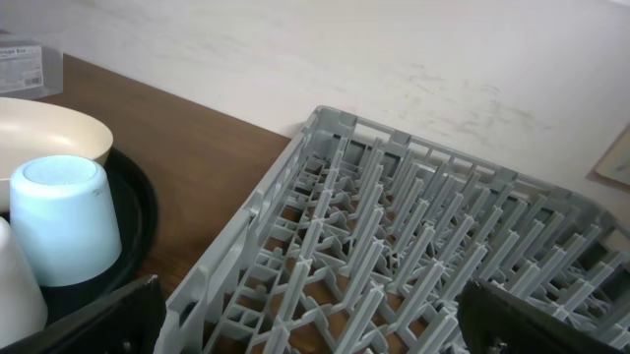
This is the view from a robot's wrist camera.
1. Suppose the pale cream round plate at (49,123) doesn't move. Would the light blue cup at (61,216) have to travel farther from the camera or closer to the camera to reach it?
Farther.
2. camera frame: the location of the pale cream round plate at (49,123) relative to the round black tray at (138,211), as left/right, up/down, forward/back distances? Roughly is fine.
Left by 132 mm / up by 103 mm / forward by 42 mm.
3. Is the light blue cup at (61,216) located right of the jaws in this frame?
No.
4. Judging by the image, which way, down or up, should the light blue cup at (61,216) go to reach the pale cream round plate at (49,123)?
Up.
